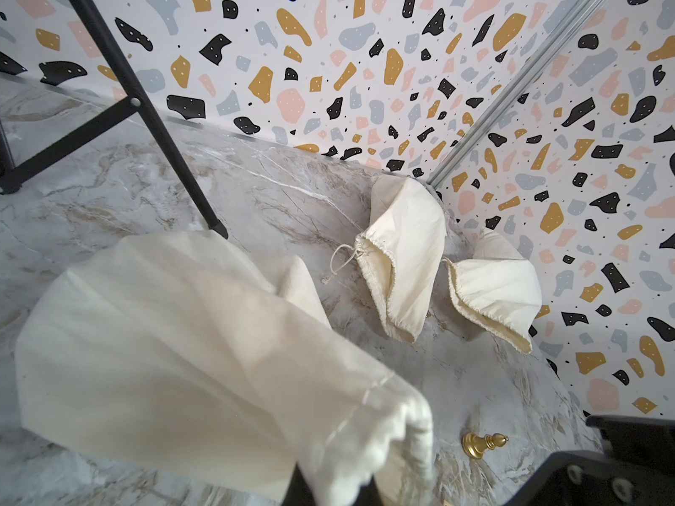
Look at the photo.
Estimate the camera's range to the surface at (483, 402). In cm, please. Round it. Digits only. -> 43
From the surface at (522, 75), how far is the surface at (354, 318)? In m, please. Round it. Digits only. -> 0.68
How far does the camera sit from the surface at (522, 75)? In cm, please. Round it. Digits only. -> 67
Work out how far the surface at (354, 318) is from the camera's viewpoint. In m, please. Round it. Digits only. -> 0.39
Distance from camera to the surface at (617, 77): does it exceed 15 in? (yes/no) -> yes
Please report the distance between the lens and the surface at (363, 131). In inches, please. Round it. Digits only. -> 25
